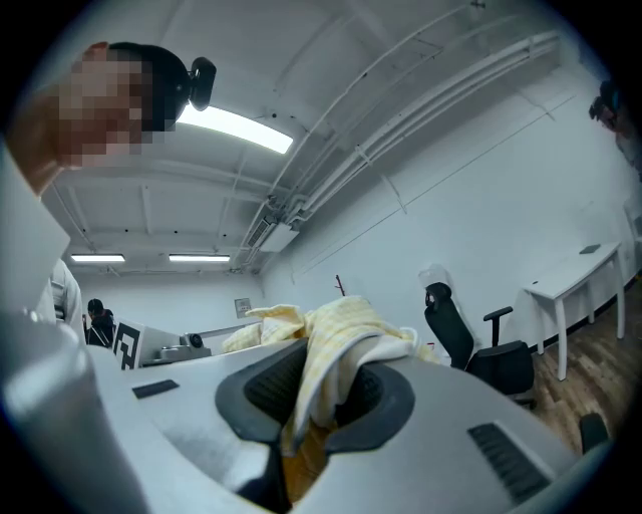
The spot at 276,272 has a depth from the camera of 3.893m.
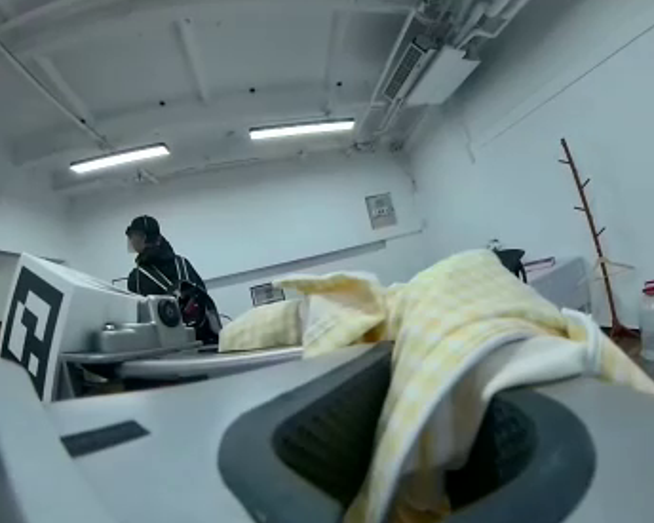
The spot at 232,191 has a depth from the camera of 4.189m.
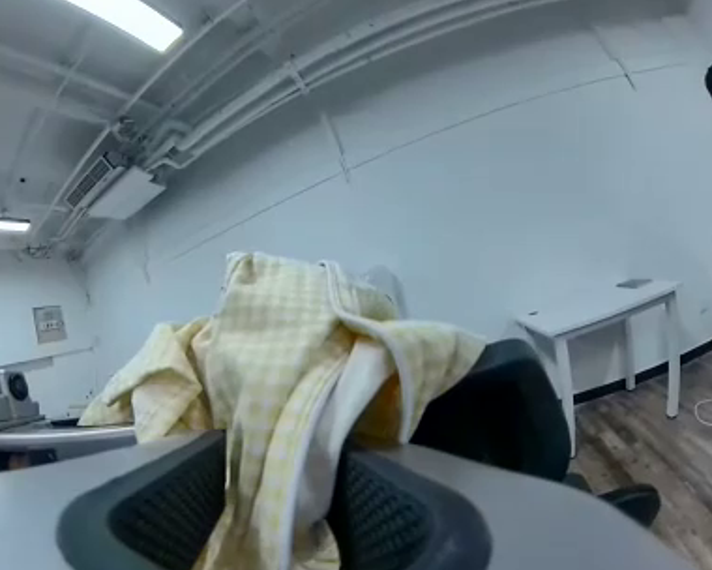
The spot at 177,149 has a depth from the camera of 1.878m.
